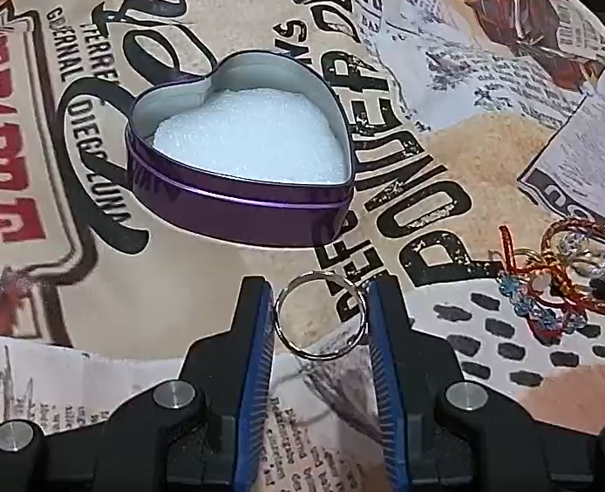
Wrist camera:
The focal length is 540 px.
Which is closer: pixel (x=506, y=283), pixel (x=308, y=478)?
pixel (x=308, y=478)
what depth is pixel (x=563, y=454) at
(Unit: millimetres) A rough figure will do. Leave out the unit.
71
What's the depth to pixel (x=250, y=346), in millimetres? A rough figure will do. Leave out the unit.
98
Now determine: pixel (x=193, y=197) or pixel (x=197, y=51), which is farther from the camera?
pixel (x=197, y=51)
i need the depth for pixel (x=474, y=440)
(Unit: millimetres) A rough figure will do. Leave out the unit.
74
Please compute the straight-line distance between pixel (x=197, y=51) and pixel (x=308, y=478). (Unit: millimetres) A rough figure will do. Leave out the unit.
229
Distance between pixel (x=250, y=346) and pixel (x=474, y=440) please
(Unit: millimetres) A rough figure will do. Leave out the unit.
44
